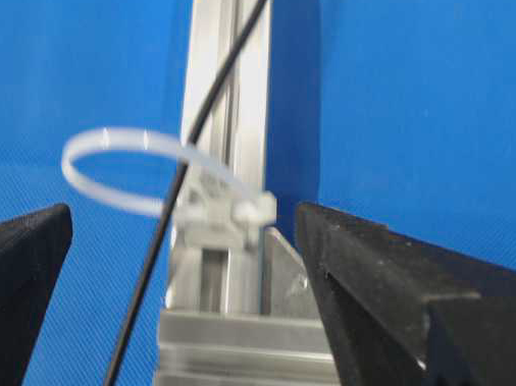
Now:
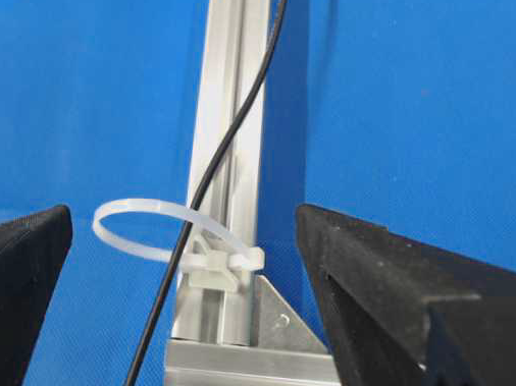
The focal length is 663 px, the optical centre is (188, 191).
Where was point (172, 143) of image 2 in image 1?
[162, 73]
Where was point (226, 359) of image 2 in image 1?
[232, 332]
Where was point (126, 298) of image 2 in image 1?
[111, 259]
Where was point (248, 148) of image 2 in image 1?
[253, 74]
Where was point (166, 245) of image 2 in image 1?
[156, 192]
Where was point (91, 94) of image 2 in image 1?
[64, 18]
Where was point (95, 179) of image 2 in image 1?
[70, 119]
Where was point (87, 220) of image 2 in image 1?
[62, 167]
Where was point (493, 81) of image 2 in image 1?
out of view
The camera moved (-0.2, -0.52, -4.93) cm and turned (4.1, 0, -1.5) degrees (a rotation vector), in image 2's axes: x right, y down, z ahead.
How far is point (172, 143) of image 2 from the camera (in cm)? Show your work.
Same point in image 1: (162, 73)
Lens distortion: small
Corrected for the turn = (162, 73) rotated by (-4.1, 0, 1.5) degrees = (165, 121)
Disparity in y = 121 - 143 = -22 px
Pixels from centre = 121 - 191 = -70 px
Depth = (focal length * move down - pixels from centre * move ahead) / disparity = (663 * (-0.52) - (-70) * (-4.93)) / (-22) = (-344.76 - 345.1) / (-22) = -689.86 / (-22) = 31.4 cm
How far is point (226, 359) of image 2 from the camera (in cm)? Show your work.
Same point in image 1: (232, 332)
Lens distortion: small
Corrected for the turn = (232, 332) rotated by (-4.1, 0, 1.5) degrees = (228, 384)
Disparity in y = 384 - 359 = 25 px
Pixels from centre = 384 - 191 = 193 px
Depth = (focal length * move down - pixels from centre * move ahead) / disparity = (663 * (-0.52) - 193 * (-4.93)) / 25 = (-344.76 - (-951.49)) / 25 = 606.73 / 25 = 24.3 cm
